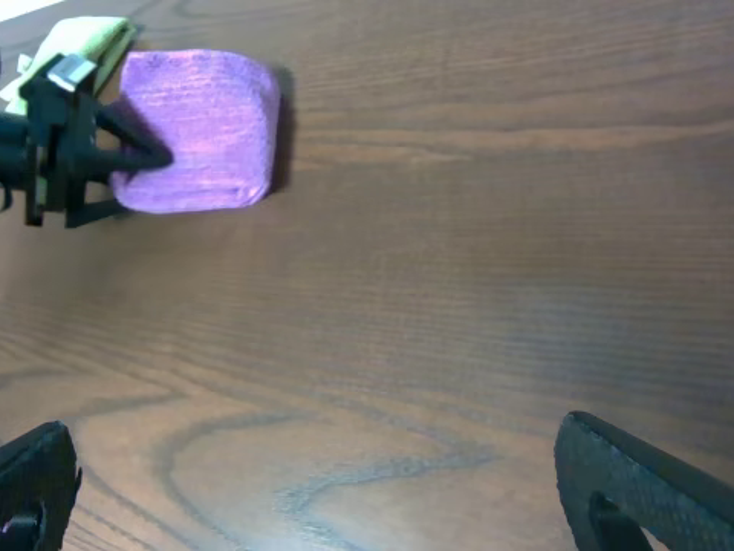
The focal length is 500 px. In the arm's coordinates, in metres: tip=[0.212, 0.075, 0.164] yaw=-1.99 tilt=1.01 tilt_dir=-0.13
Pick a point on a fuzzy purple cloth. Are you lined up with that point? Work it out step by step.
Fuzzy purple cloth: at (202, 97)
Going straight down, the gripper lands at: (455, 516)
Error right in the picture: about -0.137 m
Error up in the picture: about 0.281 m
Picture right, in the arm's axes = (cos(yaw), sin(yaw)) = (cos(-1.99), sin(-1.99)) = (-0.407, -0.913)
Picture up, in the arm's axes = (-sin(yaw), cos(yaw)) = (0.913, -0.407)
Move = error right * picture right + error up * picture up = -0.137 * (-0.407, -0.913) + 0.281 * (0.913, -0.407) = (0.312, 0.011) m
New position = tip + move = (0.212, 0.075) + (0.312, 0.011) = (0.524, 0.086) m
Length of the move = sqrt(0.312^2 + 0.011^2) = 0.312 m
Lined up (within 0.02 m)? 0.312 >= 0.02, so no
